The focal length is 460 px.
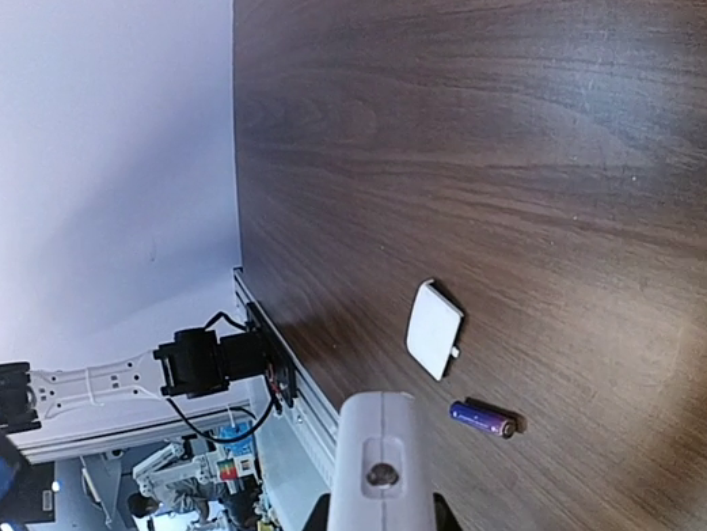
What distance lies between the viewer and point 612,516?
15.0 centimetres

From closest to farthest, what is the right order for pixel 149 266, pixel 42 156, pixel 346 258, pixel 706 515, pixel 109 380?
pixel 706 515 < pixel 346 258 < pixel 109 380 < pixel 42 156 < pixel 149 266

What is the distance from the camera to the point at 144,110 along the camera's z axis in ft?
2.038

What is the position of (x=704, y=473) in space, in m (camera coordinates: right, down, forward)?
(0.118, 0.070, 0.112)

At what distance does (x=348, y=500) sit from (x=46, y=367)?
2.690ft

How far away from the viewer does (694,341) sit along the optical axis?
0.117 metres

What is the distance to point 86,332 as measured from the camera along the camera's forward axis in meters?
0.685

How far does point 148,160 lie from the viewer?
0.648 meters

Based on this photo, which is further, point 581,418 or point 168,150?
point 168,150

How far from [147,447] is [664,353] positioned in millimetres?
1492

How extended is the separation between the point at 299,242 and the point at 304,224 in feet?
0.082

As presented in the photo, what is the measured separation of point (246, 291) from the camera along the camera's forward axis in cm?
73.1

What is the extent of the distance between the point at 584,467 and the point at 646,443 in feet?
0.121

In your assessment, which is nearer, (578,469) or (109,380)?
(578,469)

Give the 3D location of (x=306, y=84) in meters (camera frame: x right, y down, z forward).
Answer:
(-0.042, -0.155, 0.374)

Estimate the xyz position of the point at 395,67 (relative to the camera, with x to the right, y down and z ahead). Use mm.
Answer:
(23, -114, 247)

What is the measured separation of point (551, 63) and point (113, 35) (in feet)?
2.150

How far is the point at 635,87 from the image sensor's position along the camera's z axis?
0.122 metres

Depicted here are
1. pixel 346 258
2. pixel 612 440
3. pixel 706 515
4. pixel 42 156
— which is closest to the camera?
pixel 706 515

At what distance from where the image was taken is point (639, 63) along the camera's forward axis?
118 mm

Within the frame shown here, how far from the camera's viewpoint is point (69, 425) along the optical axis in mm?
721

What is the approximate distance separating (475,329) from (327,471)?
340 mm

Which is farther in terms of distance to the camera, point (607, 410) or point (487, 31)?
point (487, 31)
